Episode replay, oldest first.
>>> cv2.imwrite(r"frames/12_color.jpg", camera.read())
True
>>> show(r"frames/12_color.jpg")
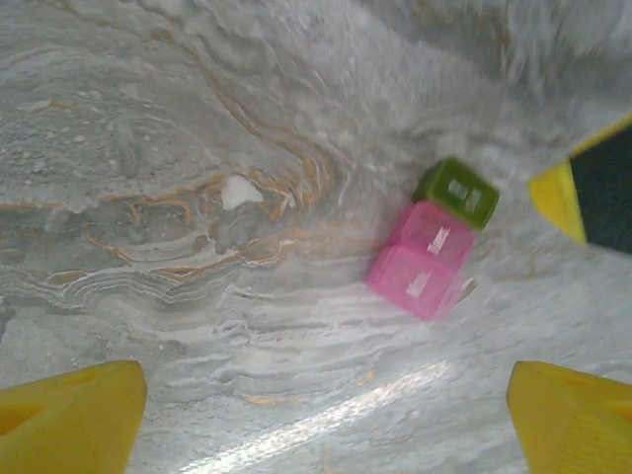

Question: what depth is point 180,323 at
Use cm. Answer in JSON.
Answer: {"estimate_cm": 20.1}

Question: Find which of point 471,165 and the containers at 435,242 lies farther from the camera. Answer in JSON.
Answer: {"estimate": "point 471,165"}

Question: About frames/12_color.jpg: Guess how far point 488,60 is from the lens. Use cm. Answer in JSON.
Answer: {"estimate_cm": 24.9}

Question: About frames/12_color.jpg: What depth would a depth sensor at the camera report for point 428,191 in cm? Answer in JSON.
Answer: {"estimate_cm": 21.1}

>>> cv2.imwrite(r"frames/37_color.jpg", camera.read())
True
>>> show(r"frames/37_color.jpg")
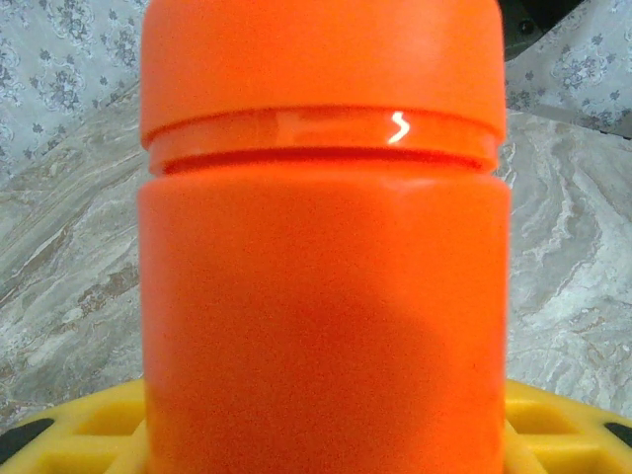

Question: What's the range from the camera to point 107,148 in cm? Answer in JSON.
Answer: {"estimate_cm": 47.8}

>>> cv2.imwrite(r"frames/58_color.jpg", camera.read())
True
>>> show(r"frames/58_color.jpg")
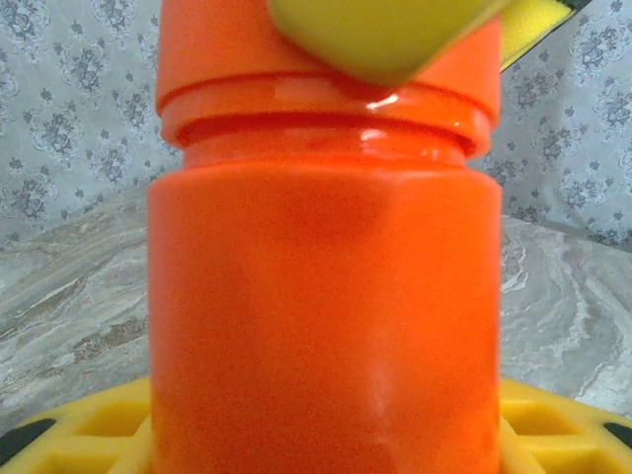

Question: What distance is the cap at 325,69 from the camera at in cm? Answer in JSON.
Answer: {"estimate_cm": 4.6}

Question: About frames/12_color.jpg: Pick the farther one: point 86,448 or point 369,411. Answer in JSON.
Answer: {"estimate": "point 369,411"}

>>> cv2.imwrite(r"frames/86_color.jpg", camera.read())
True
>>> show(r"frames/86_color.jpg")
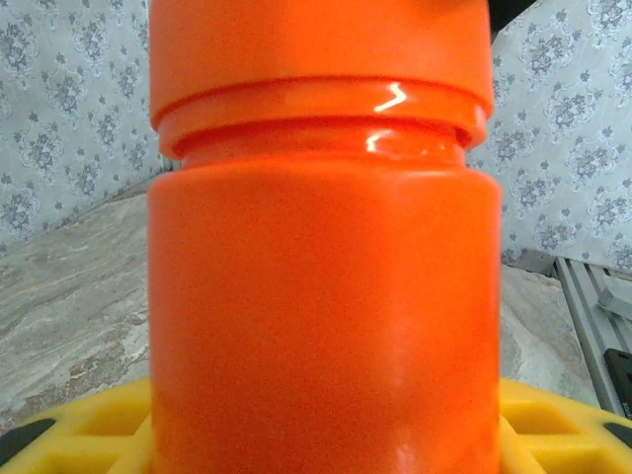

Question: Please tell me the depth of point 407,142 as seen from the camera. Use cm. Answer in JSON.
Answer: {"estimate_cm": 5.2}

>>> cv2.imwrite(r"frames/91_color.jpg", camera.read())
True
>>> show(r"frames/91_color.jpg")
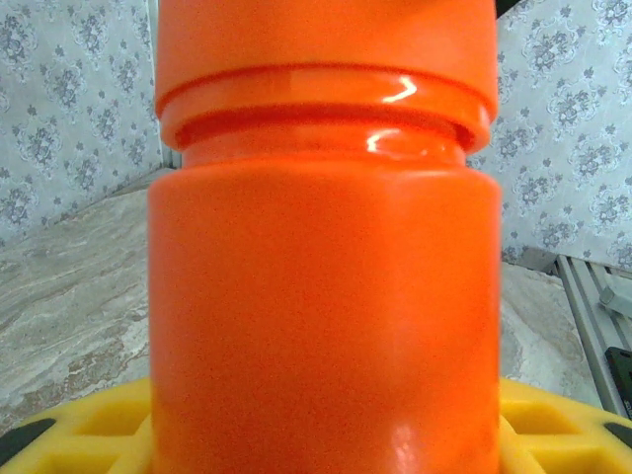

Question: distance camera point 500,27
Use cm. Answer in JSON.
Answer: {"estimate_cm": 51.8}

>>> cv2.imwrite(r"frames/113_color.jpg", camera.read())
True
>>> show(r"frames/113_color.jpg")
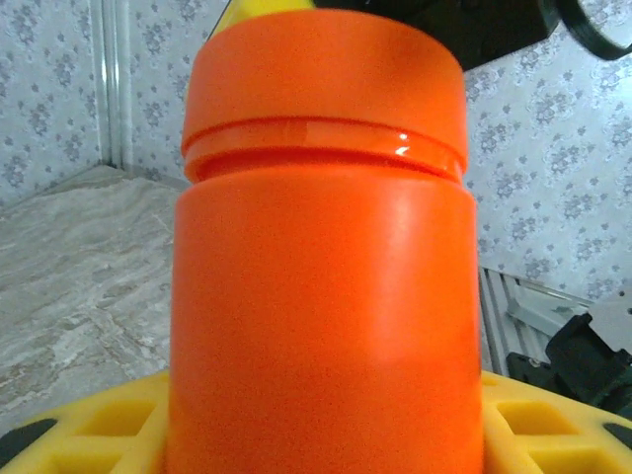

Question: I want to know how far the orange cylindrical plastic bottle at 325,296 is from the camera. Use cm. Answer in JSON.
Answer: {"estimate_cm": 4.8}

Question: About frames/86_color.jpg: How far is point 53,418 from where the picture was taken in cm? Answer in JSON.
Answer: {"estimate_cm": 6.3}

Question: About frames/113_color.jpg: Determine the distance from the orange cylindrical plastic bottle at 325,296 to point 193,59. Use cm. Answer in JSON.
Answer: {"estimate_cm": 71.0}

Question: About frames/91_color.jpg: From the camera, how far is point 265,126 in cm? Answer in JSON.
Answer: {"estimate_cm": 5.0}

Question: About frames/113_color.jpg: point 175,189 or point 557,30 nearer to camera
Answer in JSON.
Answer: {"estimate": "point 557,30"}

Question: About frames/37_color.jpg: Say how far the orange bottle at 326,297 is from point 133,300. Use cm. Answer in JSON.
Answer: {"estimate_cm": 35.6}

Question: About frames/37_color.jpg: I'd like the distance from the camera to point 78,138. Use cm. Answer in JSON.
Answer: {"estimate_cm": 48.8}

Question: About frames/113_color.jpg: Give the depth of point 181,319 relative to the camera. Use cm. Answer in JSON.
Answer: {"estimate_cm": 5.6}

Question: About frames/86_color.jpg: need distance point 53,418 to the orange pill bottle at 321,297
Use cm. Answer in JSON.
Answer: {"estimate_cm": 5.2}

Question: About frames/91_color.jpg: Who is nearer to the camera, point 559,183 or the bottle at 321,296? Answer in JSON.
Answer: {"estimate": "bottle at 321,296"}

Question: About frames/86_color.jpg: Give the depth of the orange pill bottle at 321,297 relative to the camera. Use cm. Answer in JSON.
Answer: {"estimate_cm": 4.6}

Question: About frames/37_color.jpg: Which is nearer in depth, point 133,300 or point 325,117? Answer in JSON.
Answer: {"estimate": "point 325,117"}

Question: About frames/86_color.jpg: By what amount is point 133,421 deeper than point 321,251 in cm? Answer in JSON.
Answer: {"estimate_cm": 2.3}

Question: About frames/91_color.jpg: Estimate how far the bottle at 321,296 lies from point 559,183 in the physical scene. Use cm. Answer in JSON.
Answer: {"estimate_cm": 66.6}

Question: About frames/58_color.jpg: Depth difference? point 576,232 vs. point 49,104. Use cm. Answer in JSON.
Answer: {"estimate_cm": 16.0}

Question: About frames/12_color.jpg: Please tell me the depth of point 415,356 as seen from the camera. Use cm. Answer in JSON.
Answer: {"estimate_cm": 23.1}

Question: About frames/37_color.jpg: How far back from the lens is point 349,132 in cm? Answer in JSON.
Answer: {"estimate_cm": 4.7}

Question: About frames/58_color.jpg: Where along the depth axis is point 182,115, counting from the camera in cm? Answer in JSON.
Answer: {"estimate_cm": 5.4}

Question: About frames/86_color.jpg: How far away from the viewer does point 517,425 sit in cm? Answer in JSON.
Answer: {"estimate_cm": 6.8}

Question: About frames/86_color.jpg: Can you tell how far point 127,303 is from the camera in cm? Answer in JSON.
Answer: {"estimate_cm": 44.1}

